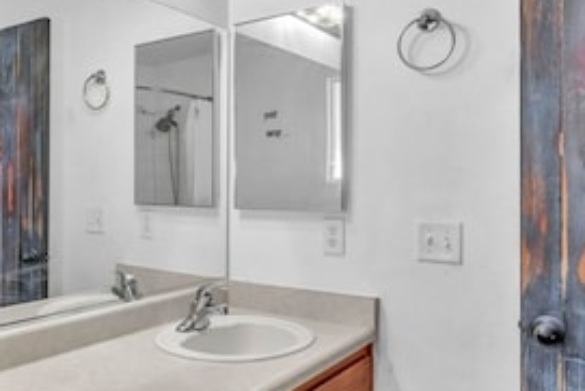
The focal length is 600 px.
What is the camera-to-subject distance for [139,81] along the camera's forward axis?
6.11 ft

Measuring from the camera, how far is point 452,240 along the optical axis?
183 centimetres

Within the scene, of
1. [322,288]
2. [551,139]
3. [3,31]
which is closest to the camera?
[3,31]

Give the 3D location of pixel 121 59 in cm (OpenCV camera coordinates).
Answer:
(-54, -43, 179)

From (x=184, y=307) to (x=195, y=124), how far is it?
2.10 ft

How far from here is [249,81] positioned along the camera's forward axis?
2149 millimetres

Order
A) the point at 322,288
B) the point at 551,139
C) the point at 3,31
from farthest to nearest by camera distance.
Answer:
the point at 322,288 → the point at 551,139 → the point at 3,31

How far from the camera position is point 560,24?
1683mm

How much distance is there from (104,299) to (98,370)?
0.36 m

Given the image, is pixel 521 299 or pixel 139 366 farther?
pixel 521 299

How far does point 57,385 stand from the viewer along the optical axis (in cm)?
126

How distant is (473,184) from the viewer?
1808mm

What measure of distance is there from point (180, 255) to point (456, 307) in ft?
2.80

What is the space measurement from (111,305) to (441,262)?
976 mm

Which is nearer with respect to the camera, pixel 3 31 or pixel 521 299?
pixel 3 31

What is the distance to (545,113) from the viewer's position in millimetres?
1706

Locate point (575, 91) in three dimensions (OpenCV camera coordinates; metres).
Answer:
(0.68, -0.26, 1.67)

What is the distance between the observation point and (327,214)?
1.99m

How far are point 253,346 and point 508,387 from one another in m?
0.72

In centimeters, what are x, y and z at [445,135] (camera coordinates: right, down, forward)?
(41, -17, 184)

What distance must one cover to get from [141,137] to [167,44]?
0.33 meters

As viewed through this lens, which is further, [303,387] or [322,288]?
[322,288]

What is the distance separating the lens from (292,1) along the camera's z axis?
2072 mm
